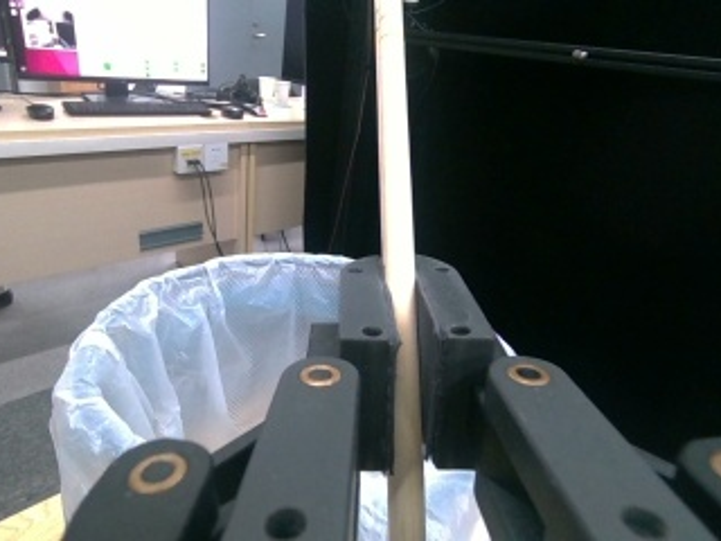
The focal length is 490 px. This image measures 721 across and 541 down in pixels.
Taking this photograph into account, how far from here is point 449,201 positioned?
149.3 centimetres

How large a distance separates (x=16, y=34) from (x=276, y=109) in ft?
2.769

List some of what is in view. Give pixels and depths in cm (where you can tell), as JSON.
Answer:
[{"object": "light blue bag", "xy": [192, 339], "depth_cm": 32.3}, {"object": "pale wooden stick", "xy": [395, 204]}]

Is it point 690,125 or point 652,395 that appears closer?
point 690,125

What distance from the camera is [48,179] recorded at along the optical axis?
50.07 inches

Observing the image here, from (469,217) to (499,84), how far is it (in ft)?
1.215

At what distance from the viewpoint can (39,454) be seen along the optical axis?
121.6 centimetres

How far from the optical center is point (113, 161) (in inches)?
53.84

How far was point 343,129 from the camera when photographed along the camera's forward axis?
4.968ft

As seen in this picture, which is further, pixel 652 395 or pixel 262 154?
pixel 262 154

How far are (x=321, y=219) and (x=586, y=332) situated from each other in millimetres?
878

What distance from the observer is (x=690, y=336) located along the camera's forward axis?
106.5 centimetres

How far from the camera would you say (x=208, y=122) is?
1.558 m

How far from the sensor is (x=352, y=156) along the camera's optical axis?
151.1 centimetres

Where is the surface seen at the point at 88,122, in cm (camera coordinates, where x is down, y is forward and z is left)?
(-42.0, 135.8, 77.3)

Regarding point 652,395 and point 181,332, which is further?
point 652,395

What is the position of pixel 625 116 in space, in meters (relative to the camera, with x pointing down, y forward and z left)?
(-0.332, 1.067, -0.569)

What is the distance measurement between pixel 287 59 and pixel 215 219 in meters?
1.024
